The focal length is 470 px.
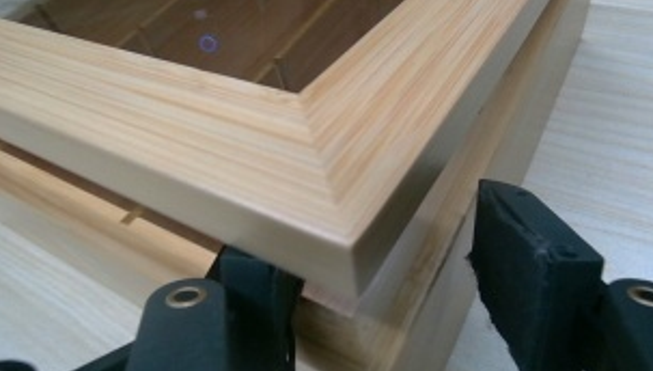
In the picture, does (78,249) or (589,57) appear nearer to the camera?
(78,249)

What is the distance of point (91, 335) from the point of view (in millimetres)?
195

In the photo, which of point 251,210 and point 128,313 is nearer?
point 251,210

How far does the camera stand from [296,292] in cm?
8.0

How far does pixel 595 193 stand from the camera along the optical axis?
188 millimetres

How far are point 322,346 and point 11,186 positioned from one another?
0.10 meters

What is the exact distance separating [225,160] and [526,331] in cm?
5.4

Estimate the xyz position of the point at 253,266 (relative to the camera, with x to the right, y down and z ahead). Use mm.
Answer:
(-11, 13, 73)

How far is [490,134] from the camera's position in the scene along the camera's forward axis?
0.11 m

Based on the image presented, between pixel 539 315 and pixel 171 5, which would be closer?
pixel 539 315

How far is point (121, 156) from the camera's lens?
3.05 inches

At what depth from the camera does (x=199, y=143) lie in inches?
2.98

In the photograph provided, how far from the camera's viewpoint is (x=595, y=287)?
0.220 ft

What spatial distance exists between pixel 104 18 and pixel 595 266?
0.26 metres

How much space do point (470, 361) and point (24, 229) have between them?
19.0cm

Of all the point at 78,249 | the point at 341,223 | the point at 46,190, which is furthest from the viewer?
the point at 78,249

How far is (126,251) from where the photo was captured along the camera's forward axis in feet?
0.34

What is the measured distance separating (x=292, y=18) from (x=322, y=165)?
0.748ft

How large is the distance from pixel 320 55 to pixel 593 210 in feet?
0.41

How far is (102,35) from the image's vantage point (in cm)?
25.1

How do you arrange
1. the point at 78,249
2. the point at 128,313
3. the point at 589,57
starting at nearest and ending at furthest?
the point at 78,249, the point at 128,313, the point at 589,57

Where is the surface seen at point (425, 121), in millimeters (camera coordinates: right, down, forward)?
(15, -10, 71)

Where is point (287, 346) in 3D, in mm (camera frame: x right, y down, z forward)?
(-6, 26, 77)
